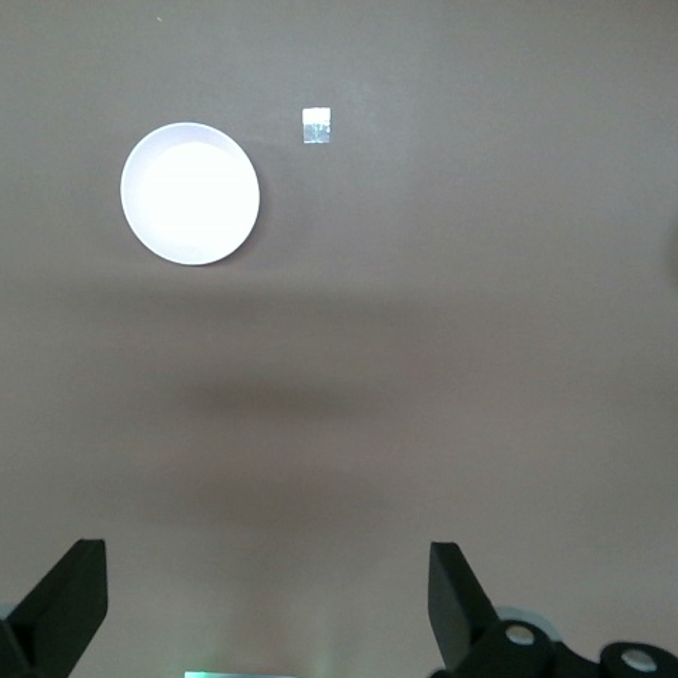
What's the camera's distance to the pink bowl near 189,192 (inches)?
20.2 in
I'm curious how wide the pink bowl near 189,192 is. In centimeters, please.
12.6 cm
